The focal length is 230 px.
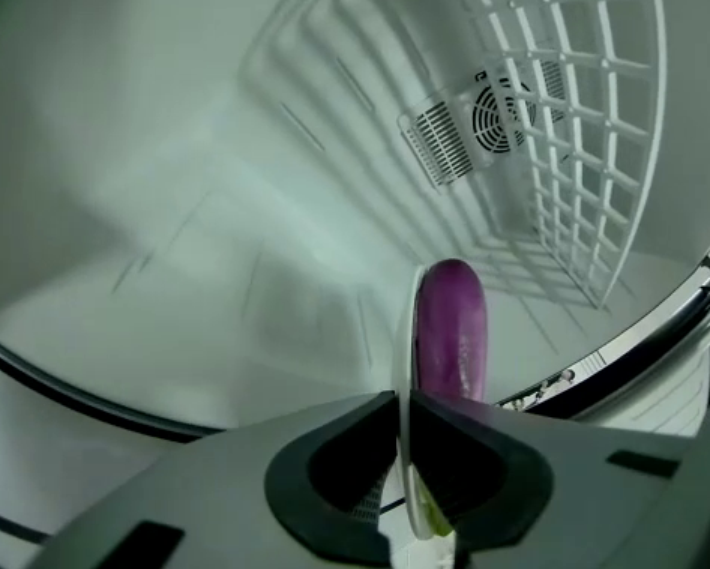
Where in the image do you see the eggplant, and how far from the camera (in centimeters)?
(452, 328), 12.6 centimeters

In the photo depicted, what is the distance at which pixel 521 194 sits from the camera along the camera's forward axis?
0.785ft

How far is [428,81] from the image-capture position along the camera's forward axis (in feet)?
0.519

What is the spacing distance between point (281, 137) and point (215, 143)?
61mm

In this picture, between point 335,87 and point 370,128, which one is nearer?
point 335,87

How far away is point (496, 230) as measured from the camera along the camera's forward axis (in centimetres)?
29.5

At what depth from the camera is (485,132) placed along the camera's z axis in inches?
7.24

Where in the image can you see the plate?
(404,335)

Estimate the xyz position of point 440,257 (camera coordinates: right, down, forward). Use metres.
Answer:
(0.130, -0.042, 0.328)

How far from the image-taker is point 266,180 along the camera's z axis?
22.1cm

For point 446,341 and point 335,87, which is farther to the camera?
point 335,87

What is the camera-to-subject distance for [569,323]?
0.193 meters

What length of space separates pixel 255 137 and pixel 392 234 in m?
0.192

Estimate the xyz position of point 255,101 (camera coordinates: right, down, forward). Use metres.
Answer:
(-0.094, -0.160, 0.166)

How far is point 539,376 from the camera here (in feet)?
0.645

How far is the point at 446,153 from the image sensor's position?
8.38 inches

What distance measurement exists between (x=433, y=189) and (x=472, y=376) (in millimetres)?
213

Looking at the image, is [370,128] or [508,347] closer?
[370,128]

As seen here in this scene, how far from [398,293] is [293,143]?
26.1cm
